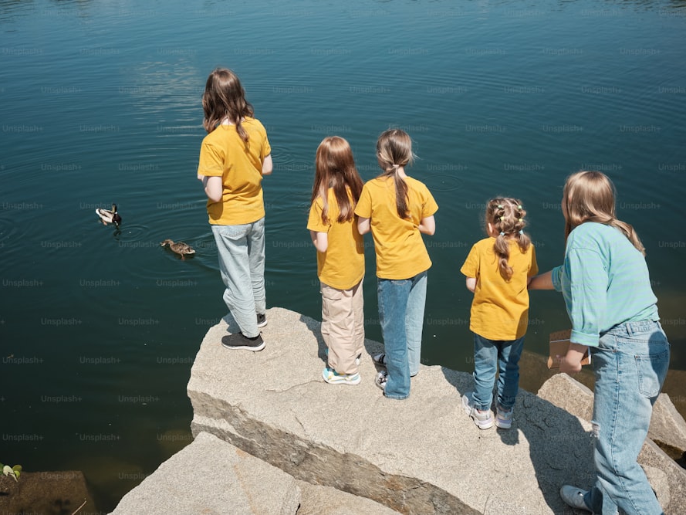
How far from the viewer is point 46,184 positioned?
1091cm

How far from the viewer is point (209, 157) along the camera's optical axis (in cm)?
435

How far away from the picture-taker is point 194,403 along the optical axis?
514 centimetres

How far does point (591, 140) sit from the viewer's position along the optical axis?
39.1 ft

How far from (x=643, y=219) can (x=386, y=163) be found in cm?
716

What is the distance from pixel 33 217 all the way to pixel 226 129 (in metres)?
6.85

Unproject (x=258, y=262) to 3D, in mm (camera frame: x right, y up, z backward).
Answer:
(-721, -46, -5210)

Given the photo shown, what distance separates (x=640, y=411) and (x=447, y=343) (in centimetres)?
400

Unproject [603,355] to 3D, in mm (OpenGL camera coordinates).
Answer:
(1410, -530, -3355)

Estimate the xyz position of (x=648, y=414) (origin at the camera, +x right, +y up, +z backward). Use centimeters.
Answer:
(165, -84, -335)

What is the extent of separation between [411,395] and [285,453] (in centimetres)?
107

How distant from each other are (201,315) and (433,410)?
3.96 m

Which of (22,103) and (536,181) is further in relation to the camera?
(22,103)

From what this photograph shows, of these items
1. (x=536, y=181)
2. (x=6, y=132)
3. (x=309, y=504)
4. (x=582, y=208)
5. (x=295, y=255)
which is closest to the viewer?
(x=582, y=208)

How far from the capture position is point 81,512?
18.0ft

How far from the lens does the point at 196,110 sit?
13607 millimetres

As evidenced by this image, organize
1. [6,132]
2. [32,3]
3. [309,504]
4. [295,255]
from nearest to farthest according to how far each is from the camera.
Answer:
[309,504]
[295,255]
[6,132]
[32,3]

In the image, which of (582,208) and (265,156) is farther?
(265,156)

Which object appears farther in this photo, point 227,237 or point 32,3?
point 32,3

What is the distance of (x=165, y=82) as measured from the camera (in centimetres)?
1513

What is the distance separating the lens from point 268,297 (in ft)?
25.9

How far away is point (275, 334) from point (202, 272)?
10.5ft

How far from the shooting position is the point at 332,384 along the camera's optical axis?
16.2 ft
